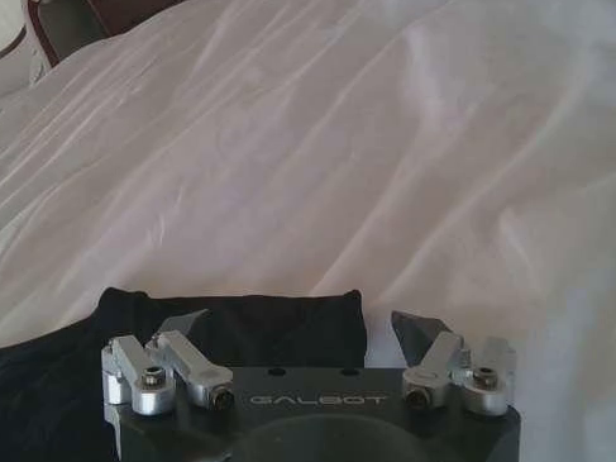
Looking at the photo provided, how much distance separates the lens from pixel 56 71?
1183 millimetres

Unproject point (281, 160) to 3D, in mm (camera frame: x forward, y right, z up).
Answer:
(381, -21, 55)

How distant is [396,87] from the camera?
1.300 feet

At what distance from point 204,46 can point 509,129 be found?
1.984 feet

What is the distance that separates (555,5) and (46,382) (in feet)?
1.427

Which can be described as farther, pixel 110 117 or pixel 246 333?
pixel 110 117

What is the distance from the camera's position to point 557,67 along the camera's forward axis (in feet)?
1.050

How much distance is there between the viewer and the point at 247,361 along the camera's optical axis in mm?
235

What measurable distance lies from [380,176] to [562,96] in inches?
4.54

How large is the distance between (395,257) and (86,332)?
19.3cm

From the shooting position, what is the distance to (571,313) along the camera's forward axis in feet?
0.637

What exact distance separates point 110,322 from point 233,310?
8.3cm

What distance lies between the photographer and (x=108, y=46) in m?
1.169

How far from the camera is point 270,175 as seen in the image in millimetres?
372

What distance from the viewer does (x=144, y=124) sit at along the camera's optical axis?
1.894 feet

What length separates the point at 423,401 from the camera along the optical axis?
0.422 ft

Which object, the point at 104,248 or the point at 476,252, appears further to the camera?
the point at 104,248

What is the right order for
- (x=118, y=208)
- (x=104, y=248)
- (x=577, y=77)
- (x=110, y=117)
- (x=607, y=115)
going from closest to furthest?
(x=607, y=115), (x=577, y=77), (x=104, y=248), (x=118, y=208), (x=110, y=117)

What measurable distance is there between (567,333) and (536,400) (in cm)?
2.9

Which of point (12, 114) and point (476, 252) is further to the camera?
point (12, 114)

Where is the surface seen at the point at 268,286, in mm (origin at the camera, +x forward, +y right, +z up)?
(288, -23, -32)

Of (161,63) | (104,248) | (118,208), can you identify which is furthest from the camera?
(161,63)

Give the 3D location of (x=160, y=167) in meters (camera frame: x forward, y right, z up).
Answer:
(0.454, -0.138, 0.059)
